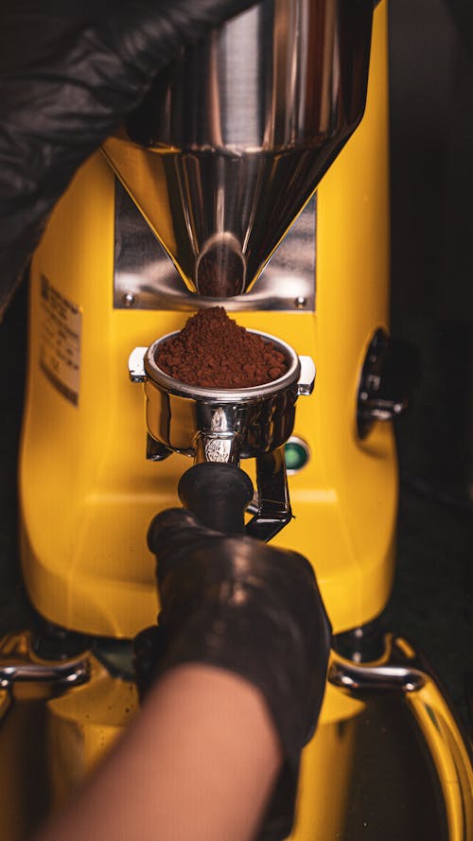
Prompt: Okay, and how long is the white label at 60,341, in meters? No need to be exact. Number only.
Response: 0.07

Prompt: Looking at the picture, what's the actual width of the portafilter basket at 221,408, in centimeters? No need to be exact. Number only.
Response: 7

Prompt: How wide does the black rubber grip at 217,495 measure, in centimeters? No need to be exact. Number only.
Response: 3

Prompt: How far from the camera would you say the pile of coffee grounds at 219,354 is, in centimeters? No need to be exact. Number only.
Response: 62

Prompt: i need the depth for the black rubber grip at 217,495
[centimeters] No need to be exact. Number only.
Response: 57

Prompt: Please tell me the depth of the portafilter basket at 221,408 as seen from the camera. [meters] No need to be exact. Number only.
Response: 0.60

